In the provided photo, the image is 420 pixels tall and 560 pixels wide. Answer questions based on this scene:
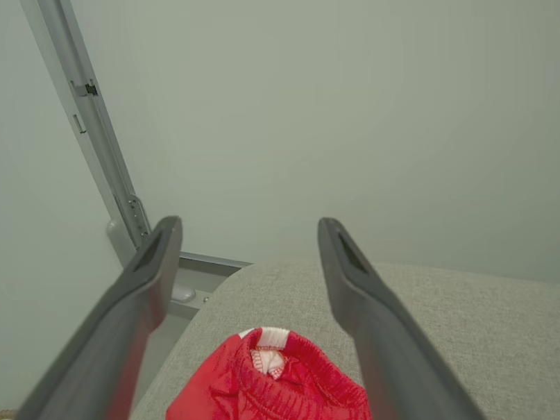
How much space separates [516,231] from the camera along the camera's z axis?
0.556 m

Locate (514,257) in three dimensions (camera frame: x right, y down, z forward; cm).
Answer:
(37.0, 7.6, 58.0)

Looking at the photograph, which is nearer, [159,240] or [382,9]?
[159,240]

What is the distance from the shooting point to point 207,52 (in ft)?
1.772

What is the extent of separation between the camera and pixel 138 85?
23.95 inches

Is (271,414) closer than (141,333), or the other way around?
(141,333)

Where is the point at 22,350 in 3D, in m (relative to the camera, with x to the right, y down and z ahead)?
(-0.429, 0.237, 0.506)

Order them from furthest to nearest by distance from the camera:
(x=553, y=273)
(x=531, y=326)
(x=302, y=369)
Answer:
(x=553, y=273), (x=531, y=326), (x=302, y=369)

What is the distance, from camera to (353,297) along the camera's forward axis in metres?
0.083

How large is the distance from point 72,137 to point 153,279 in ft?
1.949

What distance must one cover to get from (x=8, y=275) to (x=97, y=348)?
1.862ft

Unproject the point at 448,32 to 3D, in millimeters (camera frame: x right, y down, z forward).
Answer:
(208, -221, 446)

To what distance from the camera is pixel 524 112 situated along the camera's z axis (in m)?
0.469

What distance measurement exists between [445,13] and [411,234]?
33.4 cm

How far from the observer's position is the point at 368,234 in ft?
2.094

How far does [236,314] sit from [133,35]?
52.0cm

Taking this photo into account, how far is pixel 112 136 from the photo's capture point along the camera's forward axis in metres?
0.679

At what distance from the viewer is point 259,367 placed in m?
0.198

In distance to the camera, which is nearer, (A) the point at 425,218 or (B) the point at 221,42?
(B) the point at 221,42

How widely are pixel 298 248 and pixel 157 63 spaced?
44.2 centimetres

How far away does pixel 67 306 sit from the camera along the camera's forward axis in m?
0.583

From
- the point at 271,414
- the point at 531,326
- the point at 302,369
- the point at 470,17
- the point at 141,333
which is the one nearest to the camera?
the point at 141,333

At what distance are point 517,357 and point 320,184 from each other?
0.410 metres
